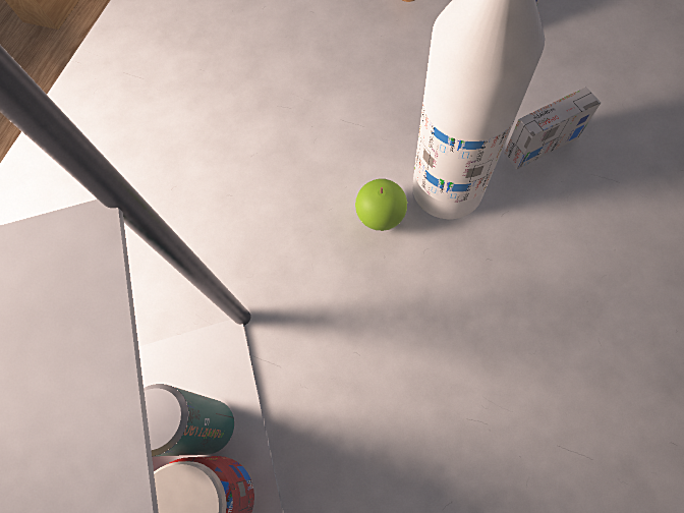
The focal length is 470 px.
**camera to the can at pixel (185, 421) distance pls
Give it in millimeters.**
The range from the camera to the can at pixel (185, 421) is 365 mm.

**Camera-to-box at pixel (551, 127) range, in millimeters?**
Judging by eye, the box at pixel (551, 127) is 523 mm from the camera.

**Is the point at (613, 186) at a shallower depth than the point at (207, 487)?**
no

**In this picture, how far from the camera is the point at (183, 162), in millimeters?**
The point at (183, 162) is at a depth of 622 mm.

